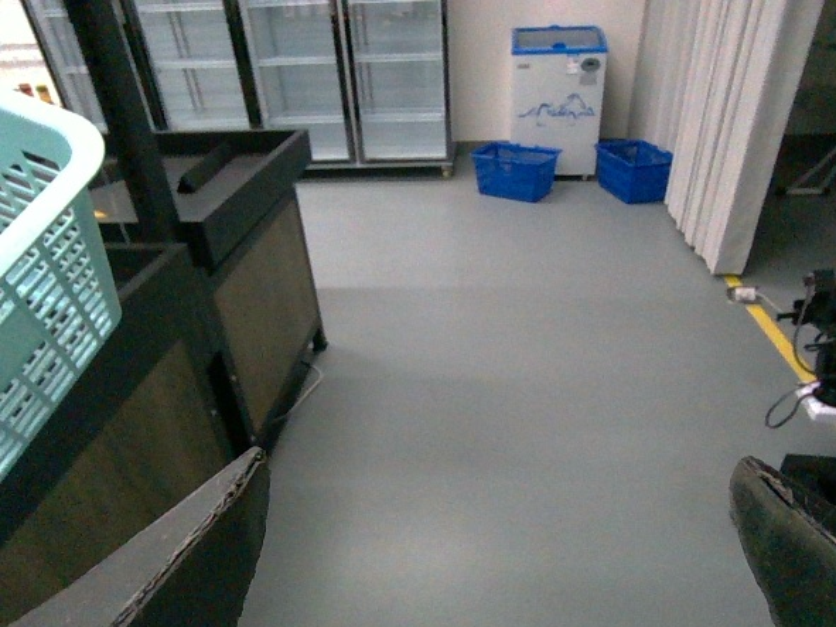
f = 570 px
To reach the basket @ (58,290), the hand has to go left.
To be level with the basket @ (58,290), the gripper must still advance 0.254 metres.
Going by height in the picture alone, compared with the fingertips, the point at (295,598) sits lower.
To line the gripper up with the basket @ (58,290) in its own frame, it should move 0.264 metres to the left and 0.080 metres down.
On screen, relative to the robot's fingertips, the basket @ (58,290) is higher.
